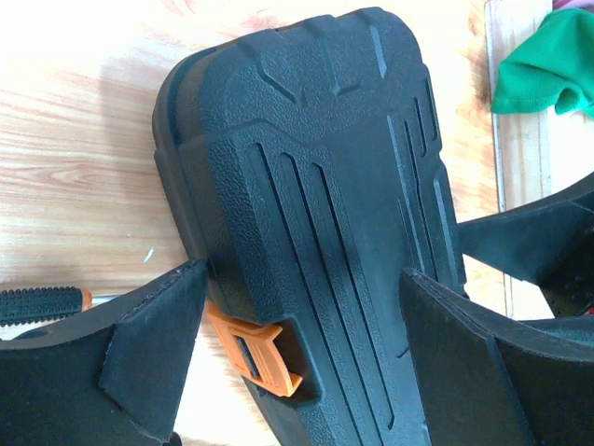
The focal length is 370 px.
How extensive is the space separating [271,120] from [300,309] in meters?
0.071

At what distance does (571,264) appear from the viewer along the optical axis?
0.741 feet

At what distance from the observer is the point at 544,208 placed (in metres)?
0.219

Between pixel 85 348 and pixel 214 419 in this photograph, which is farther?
pixel 214 419

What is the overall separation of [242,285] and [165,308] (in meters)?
0.032

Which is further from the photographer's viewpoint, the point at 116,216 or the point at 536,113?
the point at 536,113

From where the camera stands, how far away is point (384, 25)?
16.1 centimetres

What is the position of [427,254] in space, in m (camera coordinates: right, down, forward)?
(0.071, 0.017, 0.196)

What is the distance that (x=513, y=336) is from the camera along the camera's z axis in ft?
0.249

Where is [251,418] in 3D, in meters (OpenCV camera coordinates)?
(-0.027, 0.114, 0.211)

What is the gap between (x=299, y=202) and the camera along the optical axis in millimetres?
138

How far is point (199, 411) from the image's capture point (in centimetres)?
19.1

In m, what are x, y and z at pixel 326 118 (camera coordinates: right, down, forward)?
(0.012, -0.041, 0.144)

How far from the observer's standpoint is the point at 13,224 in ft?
0.456

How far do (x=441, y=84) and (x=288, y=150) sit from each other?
23.7cm

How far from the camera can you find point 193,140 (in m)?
0.120

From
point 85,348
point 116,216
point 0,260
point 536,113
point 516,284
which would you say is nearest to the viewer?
point 85,348

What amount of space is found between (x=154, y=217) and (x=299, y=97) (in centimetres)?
8.9

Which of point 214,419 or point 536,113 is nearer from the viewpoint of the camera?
point 214,419

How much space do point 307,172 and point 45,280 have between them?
0.114 meters

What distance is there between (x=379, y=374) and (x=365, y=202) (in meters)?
0.084

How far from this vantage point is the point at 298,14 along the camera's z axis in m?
0.215

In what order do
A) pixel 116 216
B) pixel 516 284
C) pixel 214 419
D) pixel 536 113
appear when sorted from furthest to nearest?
pixel 516 284 > pixel 536 113 > pixel 214 419 > pixel 116 216
